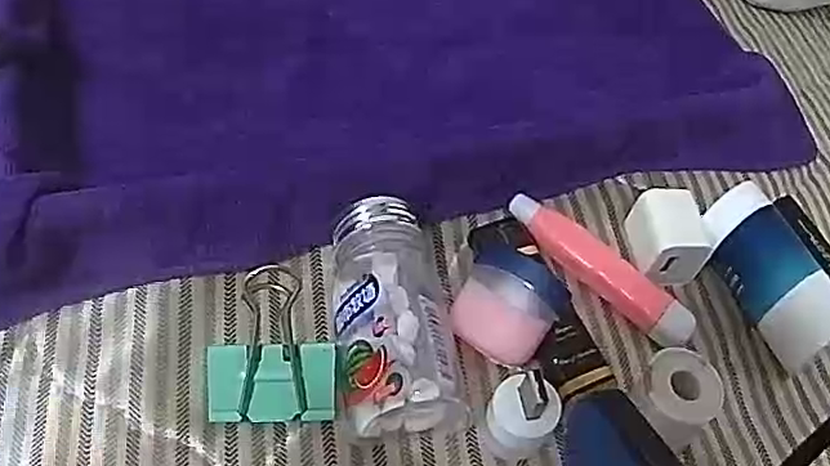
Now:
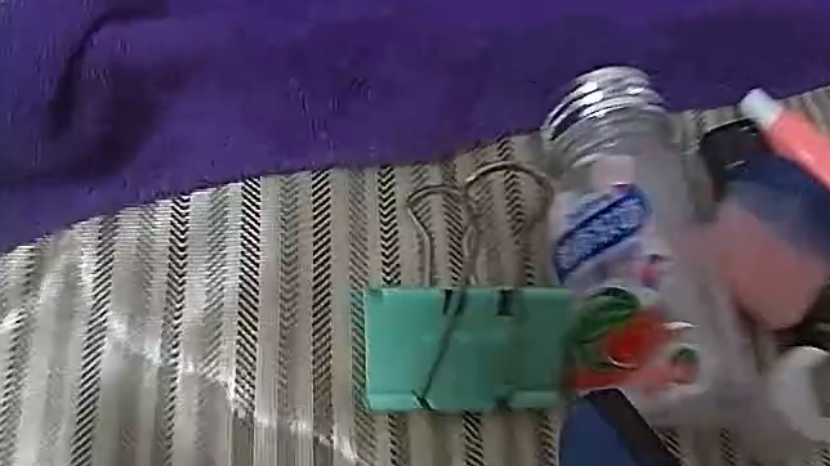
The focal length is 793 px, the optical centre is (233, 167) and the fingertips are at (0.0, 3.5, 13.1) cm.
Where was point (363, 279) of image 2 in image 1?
[212, 341]
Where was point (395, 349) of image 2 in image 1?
[222, 384]
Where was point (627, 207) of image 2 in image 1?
[367, 289]
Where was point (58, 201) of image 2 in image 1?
[23, 303]
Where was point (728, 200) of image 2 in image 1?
[470, 277]
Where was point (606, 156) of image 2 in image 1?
[371, 255]
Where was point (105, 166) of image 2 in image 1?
[50, 281]
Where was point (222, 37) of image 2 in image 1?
[114, 201]
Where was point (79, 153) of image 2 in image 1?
[33, 275]
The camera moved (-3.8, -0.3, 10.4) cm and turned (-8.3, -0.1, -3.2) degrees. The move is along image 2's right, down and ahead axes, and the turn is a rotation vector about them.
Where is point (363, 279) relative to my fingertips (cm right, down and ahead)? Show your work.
Match in image 1: (212, 341)
Lens distortion: small
Corrected for the turn = (212, 341) rotated by (8.3, 0.1, 3.2) degrees = (207, 222)
Disparity in x = 207 - 363 = -156 px
Pixels from centre = 207 - 233 = -26 px
Depth = (focal length * move right - pixels from centre * move ahead) / disparity = (793 * (-3.8) - (-26) * 10.4) / (-156) = (-3013.4 - (-270.4)) / (-156) = -2743 / (-156) = 17.6 cm
Right of the camera = (x - centre x) * depth / focal length = (363 - 233) * 17.6 / 793 = 2.9 cm
Down from the camera = (y - centre y) * depth / focal length = (279 - 167) * 17.6 / 793 = 2.5 cm
Offset = (right, down, depth) - fingertips = (2.9, 2.5, 17.6) - (0.0, 3.5, 13.1) = (2.9, -1.0, 4.5) cm
Between the fingers? no
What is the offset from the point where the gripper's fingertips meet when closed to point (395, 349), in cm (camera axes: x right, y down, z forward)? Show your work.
Match in image 1: (222, 384)
Lens distortion: small
Corrected for the turn = (222, 384) rotated by (8.3, 0.1, 3.2) degrees = (215, 264)
Disparity in x = 215 - 395 = -180 px
Pixels from centre = 215 - 233 = -18 px
Depth = (focal length * move right - pixels from centre * move ahead) / disparity = (793 * (-3.8) - (-18) * 10.4) / (-180) = (-3013.4 - (-187.2)) / (-180) = -2826.2 / (-180) = 15.7 cm
Right of the camera = (x - centre x) * depth / focal length = (395 - 233) * 15.7 / 793 = 3.2 cm
Down from the camera = (y - centre y) * depth / focal length = (349 - 167) * 15.7 / 793 = 3.6 cm
Offset = (right, down, depth) - fingertips = (3.2, 3.6, 15.7) - (0.0, 3.5, 13.1) = (3.2, 0.1, 2.6) cm
Between the fingers? no
